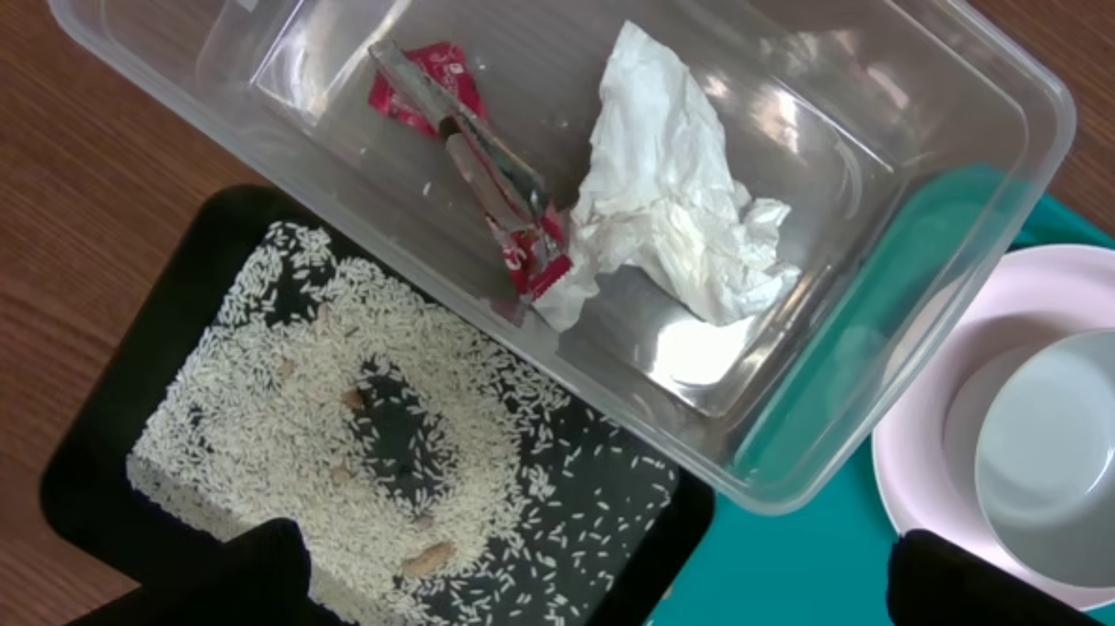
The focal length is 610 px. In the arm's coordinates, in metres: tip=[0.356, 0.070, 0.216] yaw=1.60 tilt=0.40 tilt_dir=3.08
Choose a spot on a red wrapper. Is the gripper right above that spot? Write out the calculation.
Red wrapper: at (533, 257)
Spot straight below the gripper: (583, 380)
Gap right in the image: about -0.023 m
Gap up in the image: about 0.060 m
Image right, in the arm's axes = (cos(yaw), sin(yaw)) = (cos(1.60), sin(1.60)) = (-0.029, 1.000)
Image up, in the arm's axes = (-sin(yaw), cos(yaw)) = (-1.000, -0.029)
Move = gap right * image right + gap up * image up = -0.023 * (-0.029, 1.000) + 0.060 * (-1.000, -0.029) = (-0.059, -0.025) m
Goal = tip + move = (0.356, 0.070) + (-0.059, -0.025) = (0.297, 0.045) m
Length of the move = sqrt((-0.059)^2 + (-0.025)^2) = 0.064 m
Lined up (within 0.02 m)? 0.064 >= 0.02, so no
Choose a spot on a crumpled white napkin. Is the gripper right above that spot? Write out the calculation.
Crumpled white napkin: at (677, 207)
Spot straight below the gripper: (583, 380)
Gap right in the image: about 0.039 m
Gap up in the image: about 0.081 m
Image right, in the arm's axes = (cos(yaw), sin(yaw)) = (cos(1.60), sin(1.60)) = (-0.029, 1.000)
Image up, in the arm's axes = (-sin(yaw), cos(yaw)) = (-1.000, -0.029)
Move = gap right * image right + gap up * image up = 0.039 * (-0.029, 1.000) + 0.081 * (-1.000, -0.029) = (-0.082, 0.037) m
Goal = tip + move = (0.356, 0.070) + (-0.082, 0.037) = (0.274, 0.107) m
Length of the move = sqrt((-0.082)^2 + 0.037^2) = 0.090 m
Lined up (within 0.02 m)? 0.090 >= 0.02, so no
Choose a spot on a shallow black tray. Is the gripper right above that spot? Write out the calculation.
Shallow black tray: at (113, 413)
Spot straight below the gripper: (583, 380)
Gap right in the image: about -0.236 m
Gap up in the image: about -0.018 m
Image right, in the arm's axes = (cos(yaw), sin(yaw)) = (cos(1.60), sin(1.60)) = (-0.029, 1.000)
Image up, in the arm's axes = (-sin(yaw), cos(yaw)) = (-1.000, -0.029)
Move = gap right * image right + gap up * image up = -0.236 * (-0.029, 1.000) + (-0.018) * (-1.000, -0.029) = (0.025, -0.235) m
Goal = tip + move = (0.356, 0.070) + (0.025, -0.235) = (0.381, -0.165) m
Length of the move = sqrt(0.025^2 + (-0.235)^2) = 0.236 m
Lined up (within 0.02 m)? 0.236 >= 0.02, so no
